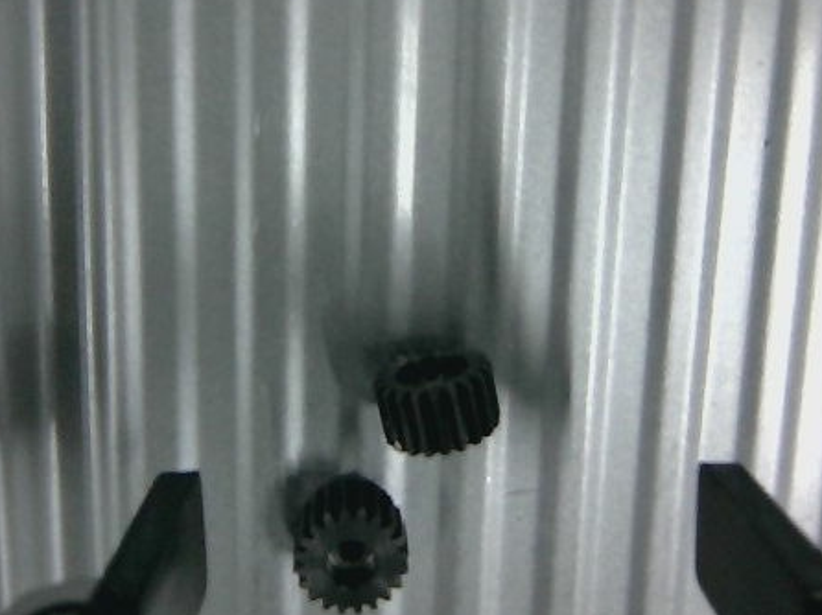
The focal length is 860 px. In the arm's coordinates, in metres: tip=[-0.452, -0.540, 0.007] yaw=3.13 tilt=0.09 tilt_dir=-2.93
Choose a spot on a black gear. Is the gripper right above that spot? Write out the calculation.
Black gear: at (432, 400)
Spot straight below the gripper: (433, 458)
Error right in the picture ≈ -0.003 m
Error up in the picture ≈ 0.019 m
Picture right, in the arm's axes = (cos(yaw), sin(yaw)) = (cos(3.13), sin(3.13)) = (-1.000, 0.012)
Picture up, in the arm's axes = (-sin(yaw), cos(yaw)) = (-0.012, -1.000)
Move = error right × picture right + error up × picture up = -0.003 × (-1.000, 0.012) + 0.019 × (-0.012, -1.000) = (0.003, -0.019) m
Target = tip + move = (-0.452, -0.540) + (0.003, -0.019) = (-0.449, -0.559) m
Distance to move = √(0.003² + (-0.019)²) = 0.019 m
Lined up (within 0.02 m)? 0.019 < 0.02, so yes
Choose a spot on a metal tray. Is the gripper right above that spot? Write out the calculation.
Metal tray: at (821, 107)
Spot straight below the gripper: (433, 458)
Error right in the picture ≈ 0.078 m
Error up in the picture ≈ 0.070 m
Picture right, in the arm's axes = (cos(yaw), sin(yaw)) = (cos(3.13), sin(3.13)) = (-1.000, 0.012)
Picture up, in the arm's axes = (-sin(yaw), cos(yaw)) = (-0.012, -1.000)
Move = error right × picture right + error up × picture up = 0.078 × (-1.000, 0.012) + 0.070 × (-0.012, -1.000) = (-0.079, -0.069) m
Target = tip + move = (-0.452, -0.540) + (-0.079, -0.069) = (-0.531, -0.609) m
Distance to move = √((-0.079)² + (-0.069)²) = 0.105 m
Lined up (within 0.02 m)? 0.105 ≥ 0.02, so no
